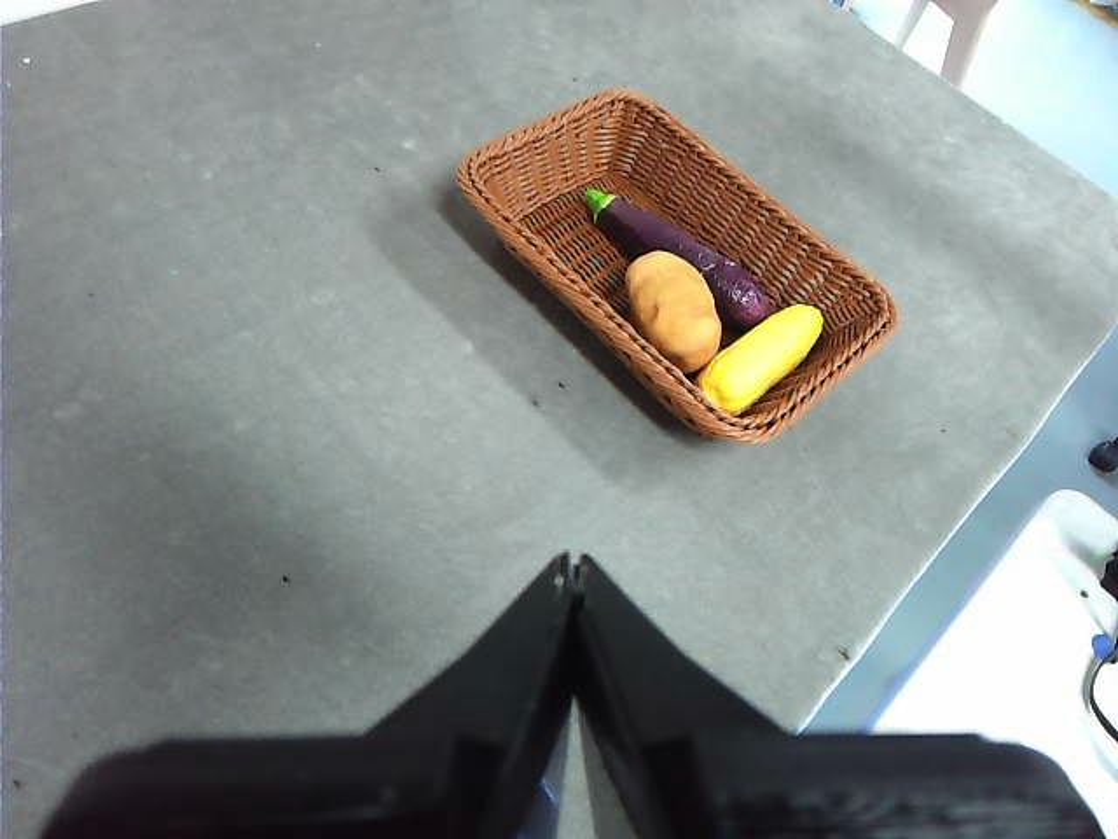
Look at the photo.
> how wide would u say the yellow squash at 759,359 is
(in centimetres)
3.9 centimetres
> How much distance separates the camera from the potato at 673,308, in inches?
20.9 inches
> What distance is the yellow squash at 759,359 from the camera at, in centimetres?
52.0 centimetres
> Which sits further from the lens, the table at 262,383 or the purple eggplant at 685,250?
The purple eggplant
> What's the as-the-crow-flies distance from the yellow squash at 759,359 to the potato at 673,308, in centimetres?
6.6 centimetres
